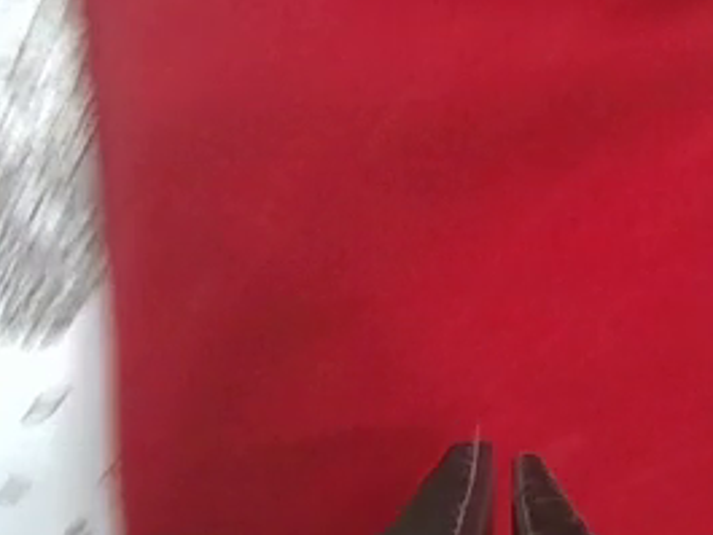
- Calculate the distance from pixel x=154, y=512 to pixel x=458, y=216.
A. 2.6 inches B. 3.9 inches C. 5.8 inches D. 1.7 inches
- A.
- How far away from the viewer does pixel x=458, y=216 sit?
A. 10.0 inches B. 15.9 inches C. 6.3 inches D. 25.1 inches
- C.
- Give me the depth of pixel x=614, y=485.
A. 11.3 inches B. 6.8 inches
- B.
